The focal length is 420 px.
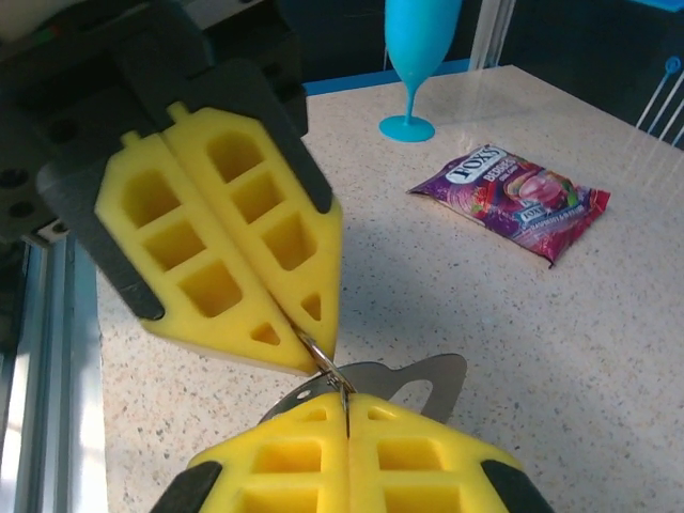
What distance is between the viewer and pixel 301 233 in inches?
3.85

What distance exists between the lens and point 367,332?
32.2cm

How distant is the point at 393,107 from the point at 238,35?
0.53 metres

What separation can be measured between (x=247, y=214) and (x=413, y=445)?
0.06 m

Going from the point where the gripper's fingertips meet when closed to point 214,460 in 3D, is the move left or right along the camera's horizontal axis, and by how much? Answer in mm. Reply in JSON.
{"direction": "left", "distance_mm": 21}

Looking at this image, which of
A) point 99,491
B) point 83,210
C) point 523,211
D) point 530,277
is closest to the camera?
point 83,210

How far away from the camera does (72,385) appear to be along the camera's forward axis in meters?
0.29

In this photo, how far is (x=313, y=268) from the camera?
94 mm

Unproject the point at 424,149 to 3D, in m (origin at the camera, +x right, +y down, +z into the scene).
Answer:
(0.103, -0.141, 0.530)

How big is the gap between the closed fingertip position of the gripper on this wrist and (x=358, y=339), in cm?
22.6

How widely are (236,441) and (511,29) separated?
2.876 feet

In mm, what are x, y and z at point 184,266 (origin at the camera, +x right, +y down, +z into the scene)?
(-33, 1, 87)

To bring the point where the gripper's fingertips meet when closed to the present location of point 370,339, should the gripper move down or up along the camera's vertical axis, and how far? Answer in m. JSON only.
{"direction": "down", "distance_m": 0.025}

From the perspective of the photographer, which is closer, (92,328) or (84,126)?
(84,126)

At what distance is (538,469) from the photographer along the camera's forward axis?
252 mm

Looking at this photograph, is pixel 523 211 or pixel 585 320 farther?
pixel 523 211

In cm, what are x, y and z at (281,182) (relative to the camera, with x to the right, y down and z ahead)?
(-1.4, -1.7, 9.3)

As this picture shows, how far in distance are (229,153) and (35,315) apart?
0.33 m

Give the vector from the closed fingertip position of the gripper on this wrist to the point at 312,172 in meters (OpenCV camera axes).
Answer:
(-0.008, -0.055, 0.002)

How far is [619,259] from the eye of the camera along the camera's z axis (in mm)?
390

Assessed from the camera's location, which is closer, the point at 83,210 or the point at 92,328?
the point at 83,210

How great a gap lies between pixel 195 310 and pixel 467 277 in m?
0.31

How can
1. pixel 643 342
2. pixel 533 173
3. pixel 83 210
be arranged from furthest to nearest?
pixel 533 173 → pixel 643 342 → pixel 83 210

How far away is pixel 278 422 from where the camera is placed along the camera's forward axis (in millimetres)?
76

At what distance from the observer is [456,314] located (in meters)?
0.34

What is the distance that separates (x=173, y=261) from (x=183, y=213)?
0.01 metres

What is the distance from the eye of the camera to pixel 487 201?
40.7cm
